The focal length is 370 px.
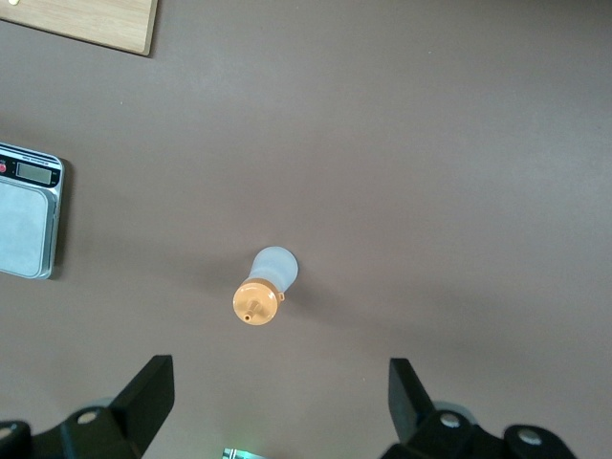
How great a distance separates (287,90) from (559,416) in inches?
26.62

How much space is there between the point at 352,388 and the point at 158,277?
14.61 inches

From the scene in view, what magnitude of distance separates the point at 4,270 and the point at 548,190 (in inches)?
33.24

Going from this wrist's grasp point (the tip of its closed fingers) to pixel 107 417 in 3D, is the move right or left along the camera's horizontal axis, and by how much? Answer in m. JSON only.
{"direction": "left", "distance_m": 0.049}

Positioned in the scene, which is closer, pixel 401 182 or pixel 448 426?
pixel 448 426

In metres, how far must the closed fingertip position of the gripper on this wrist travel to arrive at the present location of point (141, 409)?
0.06

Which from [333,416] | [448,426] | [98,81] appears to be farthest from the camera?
[333,416]

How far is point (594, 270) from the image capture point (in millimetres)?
553

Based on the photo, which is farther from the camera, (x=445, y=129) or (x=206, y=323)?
(x=206, y=323)

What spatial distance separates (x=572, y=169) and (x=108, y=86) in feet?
2.28

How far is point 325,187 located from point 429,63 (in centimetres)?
22.8

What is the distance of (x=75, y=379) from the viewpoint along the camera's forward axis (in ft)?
2.14

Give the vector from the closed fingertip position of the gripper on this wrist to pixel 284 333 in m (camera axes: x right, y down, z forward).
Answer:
(-0.029, 0.108, 0.444)

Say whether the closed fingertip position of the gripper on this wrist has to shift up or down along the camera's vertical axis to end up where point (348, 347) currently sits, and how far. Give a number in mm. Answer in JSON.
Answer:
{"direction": "down", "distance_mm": 131}

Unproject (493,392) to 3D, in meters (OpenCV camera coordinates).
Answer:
(0.303, 0.264, 0.600)

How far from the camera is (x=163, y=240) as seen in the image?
59.3 cm

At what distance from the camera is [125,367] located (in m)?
0.64

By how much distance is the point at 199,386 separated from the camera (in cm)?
63.8

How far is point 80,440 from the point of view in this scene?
0.10 metres

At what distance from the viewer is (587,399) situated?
1.937ft

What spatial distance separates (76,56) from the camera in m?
0.55

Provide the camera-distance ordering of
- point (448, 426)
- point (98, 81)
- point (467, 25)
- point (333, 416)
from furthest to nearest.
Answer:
point (333, 416) → point (98, 81) → point (467, 25) → point (448, 426)

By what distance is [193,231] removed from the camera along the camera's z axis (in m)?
0.59

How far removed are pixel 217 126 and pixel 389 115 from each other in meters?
0.26

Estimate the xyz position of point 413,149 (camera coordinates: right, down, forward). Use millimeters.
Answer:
(154, -119, 540)

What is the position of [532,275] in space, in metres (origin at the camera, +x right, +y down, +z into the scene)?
(0.342, 0.068, 0.561)

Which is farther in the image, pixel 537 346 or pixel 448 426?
pixel 537 346
